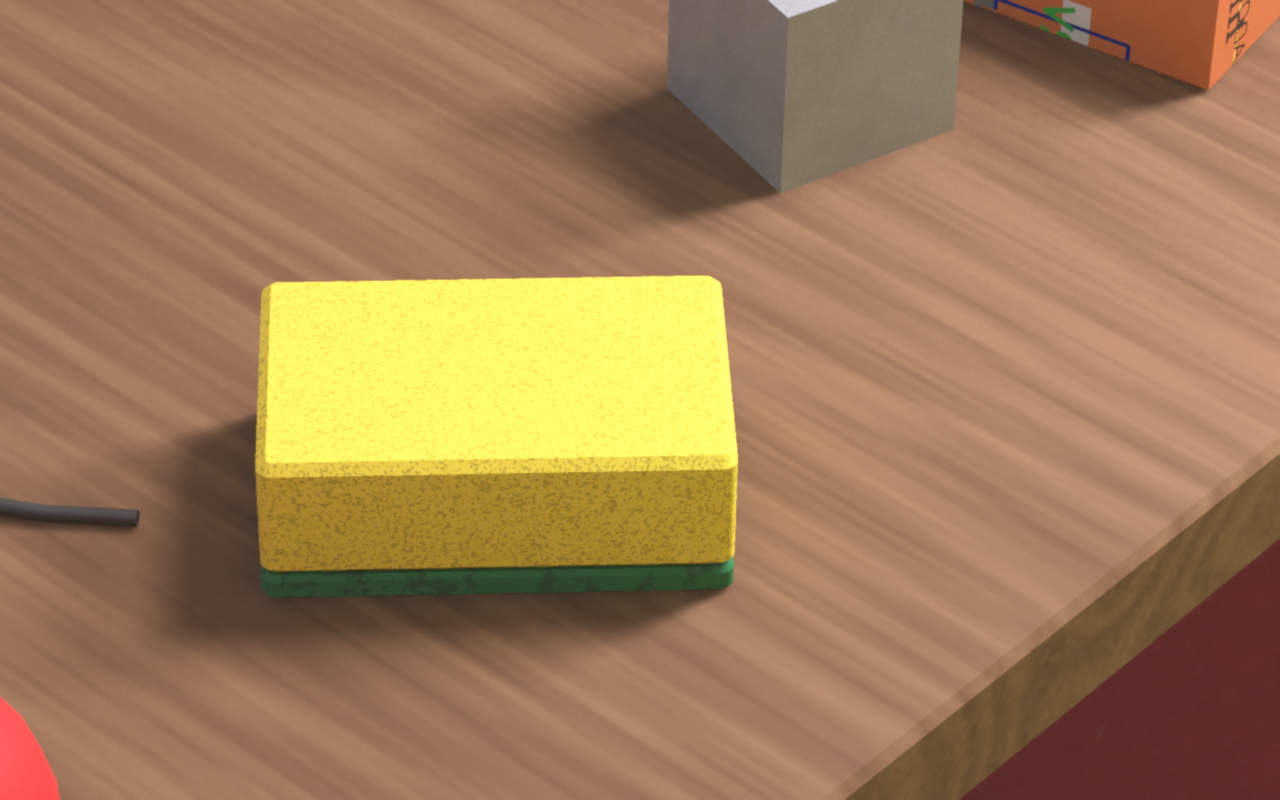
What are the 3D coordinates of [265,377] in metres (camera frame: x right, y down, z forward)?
(-0.073, -0.004, 0.862)

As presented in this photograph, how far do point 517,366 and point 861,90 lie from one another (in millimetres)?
136

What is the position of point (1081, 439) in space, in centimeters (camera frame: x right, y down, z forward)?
(9.0, 0.8, 90.3)

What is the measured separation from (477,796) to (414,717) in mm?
25

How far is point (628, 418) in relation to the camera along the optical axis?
2.799ft

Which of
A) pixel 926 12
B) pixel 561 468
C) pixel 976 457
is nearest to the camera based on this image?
pixel 561 468

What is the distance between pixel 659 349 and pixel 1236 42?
7.88 inches

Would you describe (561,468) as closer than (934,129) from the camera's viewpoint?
Yes

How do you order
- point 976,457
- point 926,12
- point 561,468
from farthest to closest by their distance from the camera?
point 926,12, point 976,457, point 561,468

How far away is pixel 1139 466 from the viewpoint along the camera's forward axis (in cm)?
89.7

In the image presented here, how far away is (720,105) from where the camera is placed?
97.7 centimetres

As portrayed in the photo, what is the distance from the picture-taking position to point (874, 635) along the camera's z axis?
85.6 cm

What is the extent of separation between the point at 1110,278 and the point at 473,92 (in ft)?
0.503

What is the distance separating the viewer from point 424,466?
843 millimetres

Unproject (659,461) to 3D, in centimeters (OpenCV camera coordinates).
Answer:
(0.4, 1.2, 84.5)

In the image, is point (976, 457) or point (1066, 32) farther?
point (1066, 32)

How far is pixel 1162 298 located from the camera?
0.940 metres

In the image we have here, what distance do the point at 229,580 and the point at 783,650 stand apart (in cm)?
11.0

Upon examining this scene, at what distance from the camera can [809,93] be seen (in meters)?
0.954

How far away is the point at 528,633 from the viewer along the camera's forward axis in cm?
85.5

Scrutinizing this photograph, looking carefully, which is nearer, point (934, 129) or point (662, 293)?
point (662, 293)

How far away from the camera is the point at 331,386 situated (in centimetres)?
86.0

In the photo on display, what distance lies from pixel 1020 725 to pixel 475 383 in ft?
0.415
